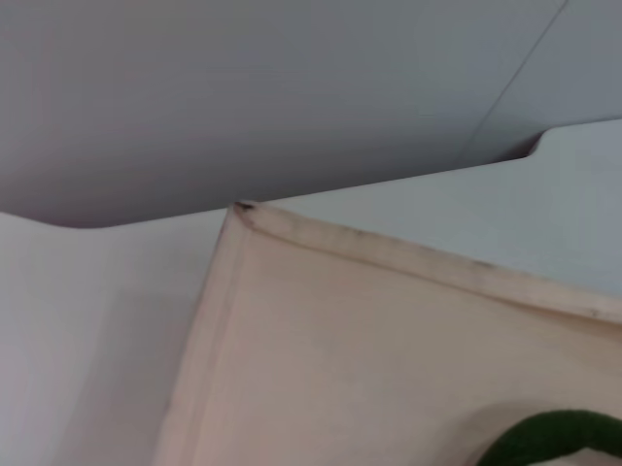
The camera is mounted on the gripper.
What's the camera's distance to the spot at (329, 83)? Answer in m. Approx. 0.333 m
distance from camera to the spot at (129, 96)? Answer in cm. Approx. 30.6 cm
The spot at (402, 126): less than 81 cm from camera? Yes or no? Yes
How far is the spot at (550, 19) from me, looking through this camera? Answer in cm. Approx. 34.3 cm
